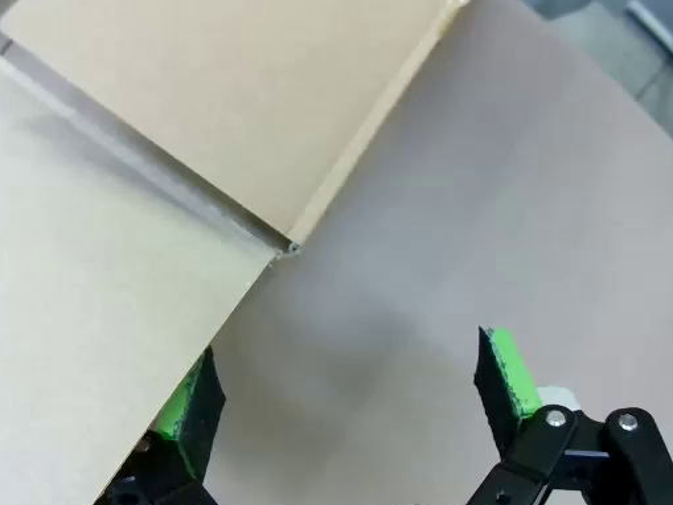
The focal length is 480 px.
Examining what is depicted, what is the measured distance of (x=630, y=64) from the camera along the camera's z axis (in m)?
1.32

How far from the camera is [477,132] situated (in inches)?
10.91

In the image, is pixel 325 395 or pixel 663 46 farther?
pixel 663 46

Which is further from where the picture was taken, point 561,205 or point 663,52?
point 663,52

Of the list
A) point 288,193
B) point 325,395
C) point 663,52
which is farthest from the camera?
point 663,52

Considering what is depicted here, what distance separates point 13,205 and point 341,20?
115 mm

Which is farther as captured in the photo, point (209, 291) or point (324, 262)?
point (324, 262)

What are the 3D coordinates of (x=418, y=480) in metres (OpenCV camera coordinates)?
(0.047, 0.130, 0.251)

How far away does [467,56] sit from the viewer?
282 millimetres

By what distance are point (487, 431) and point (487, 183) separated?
0.480 feet

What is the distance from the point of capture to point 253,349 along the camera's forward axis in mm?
246

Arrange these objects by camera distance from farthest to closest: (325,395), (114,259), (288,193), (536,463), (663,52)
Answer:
(663,52)
(325,395)
(288,193)
(114,259)
(536,463)

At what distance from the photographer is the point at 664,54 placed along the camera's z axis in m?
1.35

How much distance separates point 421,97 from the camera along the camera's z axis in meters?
0.27

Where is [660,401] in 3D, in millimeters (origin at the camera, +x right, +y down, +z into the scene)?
(233, 108, 280)

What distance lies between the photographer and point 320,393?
249 millimetres

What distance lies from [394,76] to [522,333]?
0.597 feet

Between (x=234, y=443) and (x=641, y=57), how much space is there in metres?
1.73

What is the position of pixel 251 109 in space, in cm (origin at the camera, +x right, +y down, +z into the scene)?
(-2.5, -4.2, 13.7)

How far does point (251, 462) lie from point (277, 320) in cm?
7.9

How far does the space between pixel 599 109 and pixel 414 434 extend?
25.0 cm

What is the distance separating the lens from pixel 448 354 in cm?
26.1

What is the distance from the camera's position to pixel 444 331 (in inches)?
10.31
